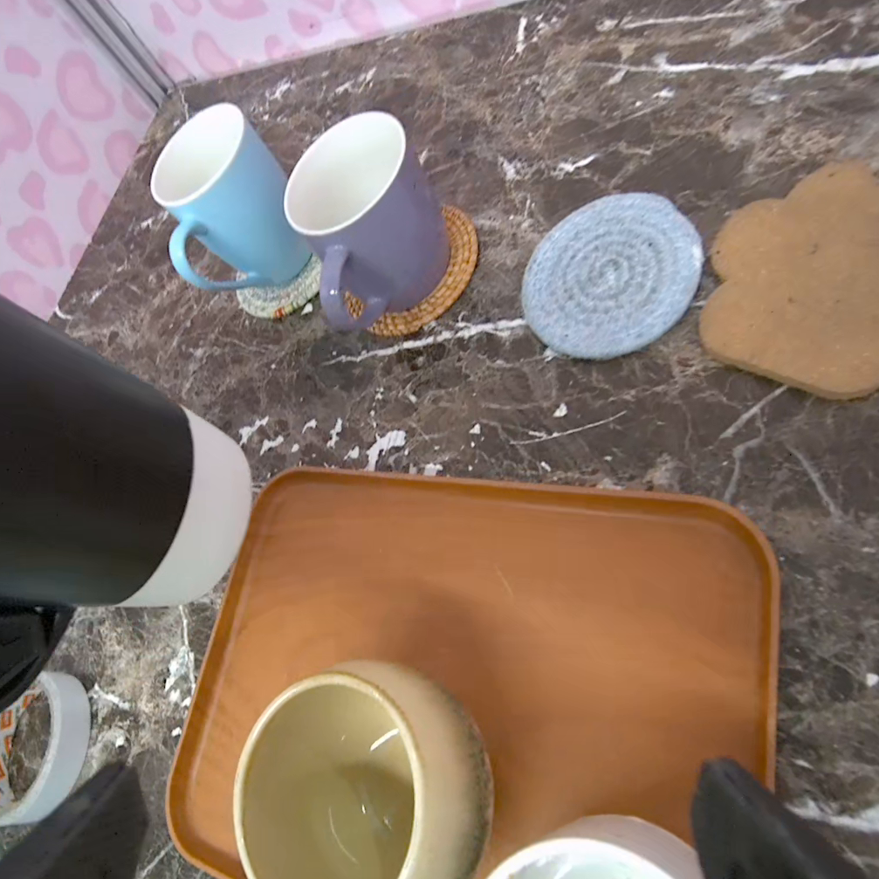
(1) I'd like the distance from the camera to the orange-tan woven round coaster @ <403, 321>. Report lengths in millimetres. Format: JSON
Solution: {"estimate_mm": 414}
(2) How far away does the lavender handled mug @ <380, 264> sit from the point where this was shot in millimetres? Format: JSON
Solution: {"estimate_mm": 370}
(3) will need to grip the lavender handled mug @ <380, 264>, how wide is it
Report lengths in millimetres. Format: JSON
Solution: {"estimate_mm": 83}
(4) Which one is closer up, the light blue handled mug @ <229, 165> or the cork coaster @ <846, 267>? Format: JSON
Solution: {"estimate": "cork coaster"}
